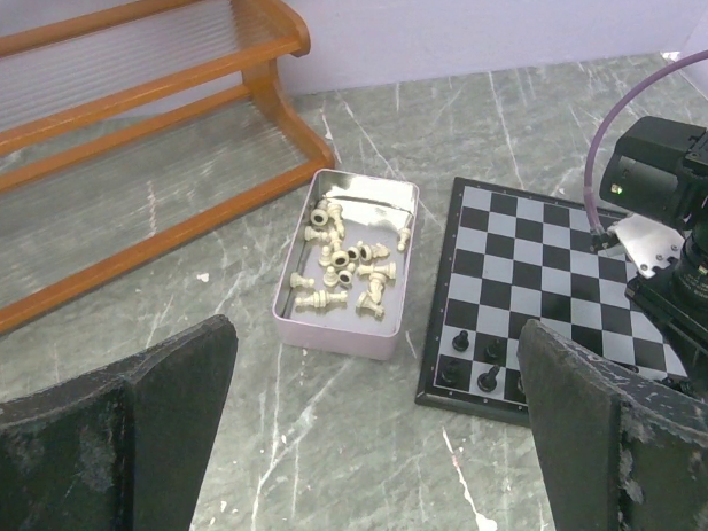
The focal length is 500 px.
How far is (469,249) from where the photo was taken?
0.532m

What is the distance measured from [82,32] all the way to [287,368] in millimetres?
376

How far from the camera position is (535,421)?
129 mm

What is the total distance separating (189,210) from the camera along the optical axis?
56.8cm

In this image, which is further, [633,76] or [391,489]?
[633,76]

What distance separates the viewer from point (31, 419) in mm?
76

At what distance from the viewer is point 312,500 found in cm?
40.3

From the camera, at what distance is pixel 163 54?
1.675 ft

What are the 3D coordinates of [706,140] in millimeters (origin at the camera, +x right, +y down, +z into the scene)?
(238, -85, 313)

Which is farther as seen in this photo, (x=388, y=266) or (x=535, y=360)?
(x=388, y=266)

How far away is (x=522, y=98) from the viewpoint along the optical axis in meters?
0.712

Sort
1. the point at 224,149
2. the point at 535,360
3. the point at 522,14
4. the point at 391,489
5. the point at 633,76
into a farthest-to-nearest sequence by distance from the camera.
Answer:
the point at 633,76
the point at 522,14
the point at 224,149
the point at 391,489
the point at 535,360

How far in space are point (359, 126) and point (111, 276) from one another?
1.149 feet

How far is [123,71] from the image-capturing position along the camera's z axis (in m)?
0.490

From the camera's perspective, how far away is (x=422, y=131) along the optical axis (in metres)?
0.662

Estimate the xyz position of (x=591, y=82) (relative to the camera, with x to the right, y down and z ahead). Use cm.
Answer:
(37.3, -28.8, 74.5)

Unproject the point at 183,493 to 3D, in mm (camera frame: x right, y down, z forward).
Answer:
(-39, 53, 117)

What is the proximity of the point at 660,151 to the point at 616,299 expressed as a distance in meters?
0.215

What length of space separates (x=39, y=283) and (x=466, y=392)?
0.427 metres

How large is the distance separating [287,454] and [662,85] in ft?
2.557

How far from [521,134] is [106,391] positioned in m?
0.668

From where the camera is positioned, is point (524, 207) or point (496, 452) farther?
point (524, 207)

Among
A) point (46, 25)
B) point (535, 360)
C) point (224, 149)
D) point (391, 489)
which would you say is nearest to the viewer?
point (535, 360)
